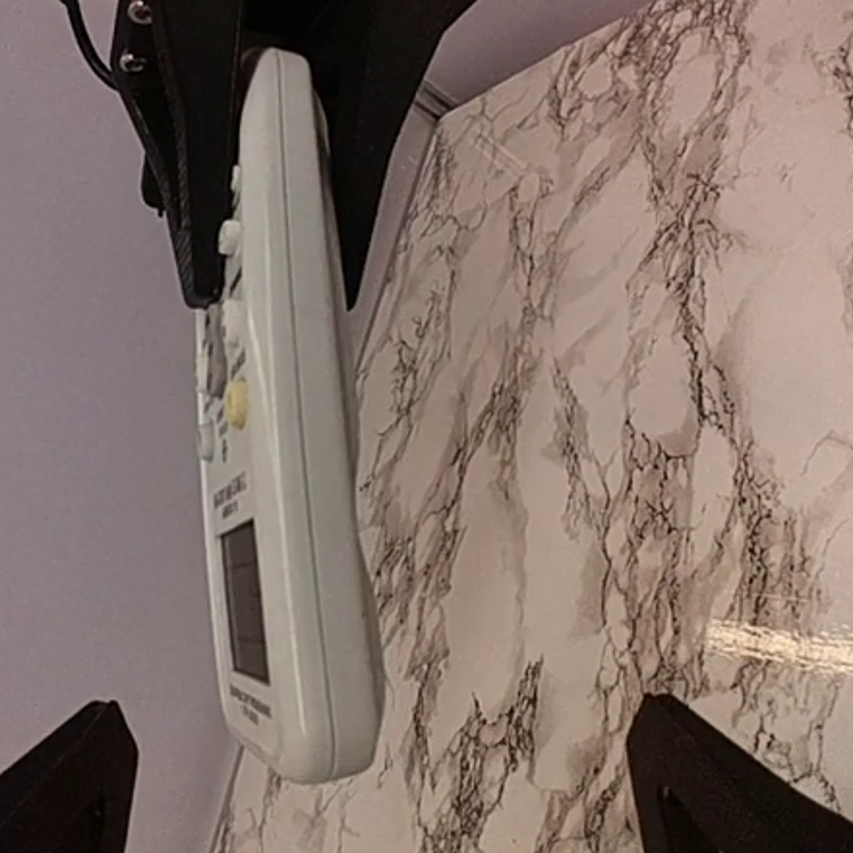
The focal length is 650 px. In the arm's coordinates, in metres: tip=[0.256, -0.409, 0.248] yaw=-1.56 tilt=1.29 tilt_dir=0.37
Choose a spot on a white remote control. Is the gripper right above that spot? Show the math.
White remote control: at (298, 662)
Going straight down, the gripper lands at: (380, 743)
Offset right in the picture ≈ 0.010 m, ignoring height (the point only appears left of the landing spot because of the viewpoint)
Offset up in the picture ≈ 0.008 m
Picture right, in the arm's axes = (cos(yaw), sin(yaw)) = (cos(-1.56), sin(-1.56)) = (0.011, -1.000)
Picture up, in the arm's axes = (-sin(yaw), cos(yaw)) = (1.000, 0.011)
Move = offset right * picture right + offset up * picture up = 0.010 * (0.011, -1.000) + 0.008 * (1.000, 0.011) = (0.008, -0.010) m
Goal = tip + move = (0.256, -0.409) + (0.008, -0.010) = (0.264, -0.419) m
Length of the move = sqrt(0.008^2 + (-0.010)^2) = 0.013 m
Lined up (within 0.02 m)? 0.013 < 0.02, so yes
